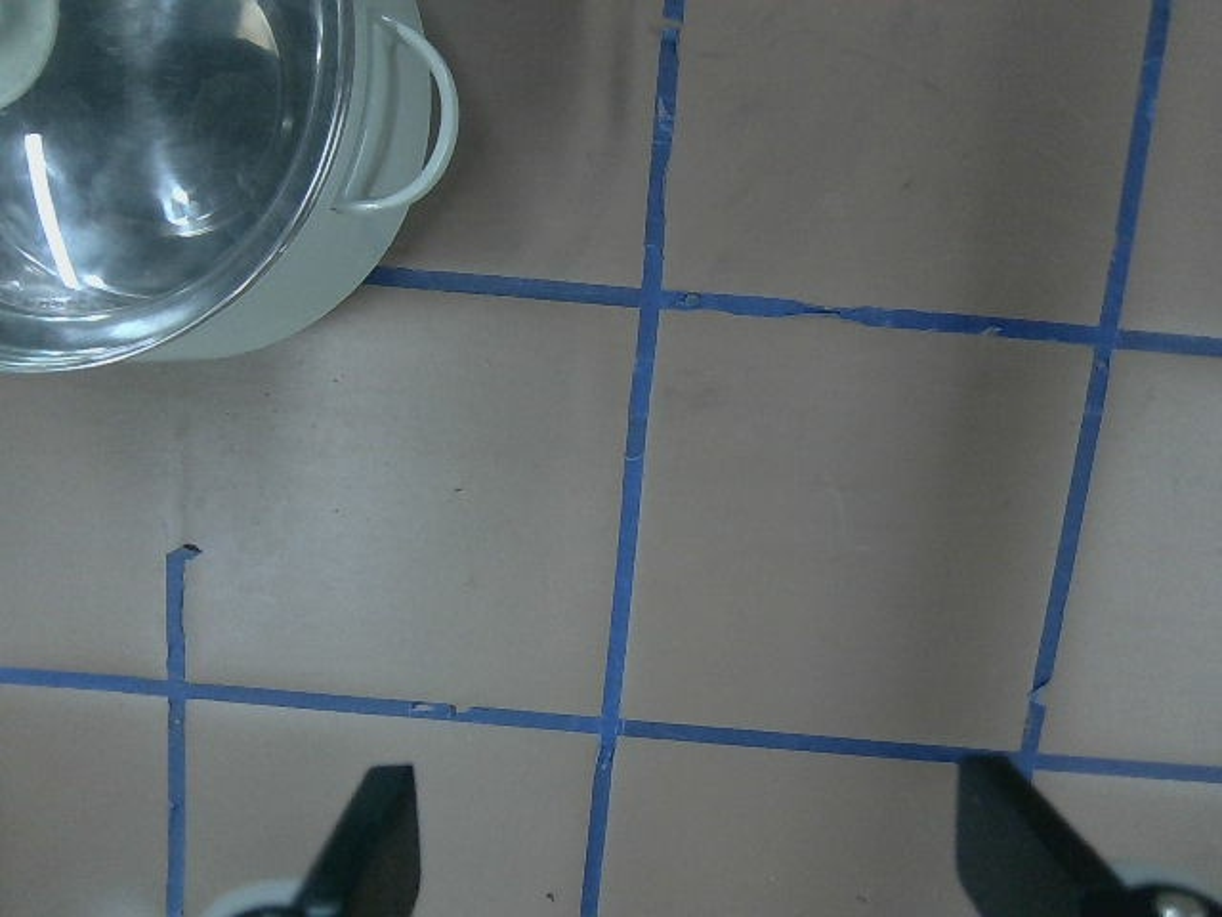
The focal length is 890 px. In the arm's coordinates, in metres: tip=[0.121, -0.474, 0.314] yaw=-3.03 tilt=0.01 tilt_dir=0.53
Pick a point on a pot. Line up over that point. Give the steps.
Pot: pixel (214, 163)
Spot straight below the gripper: (646, 498)
Gap right in the picture ≈ -0.195 m
Gap up in the picture ≈ 0.168 m
Picture right, in the arm's axes = (cos(yaw), sin(yaw)) = (cos(-3.03), sin(-3.03)) = (-0.994, -0.111)
Picture up, in the arm's axes = (-sin(yaw), cos(yaw)) = (0.111, -0.994)
Move = gap right × picture right + gap up × picture up = -0.195 × (-0.994, -0.111) + 0.168 × (0.111, -0.994) = (0.212, -0.145) m
New position = tip + move = (0.121, -0.474) + (0.212, -0.145) = (0.333, -0.619) m
Length of the move = √(0.212² + (-0.145)²) = 0.257 m
Already lined up (within 0.02 m)? 0.257 ≥ 0.02, so no
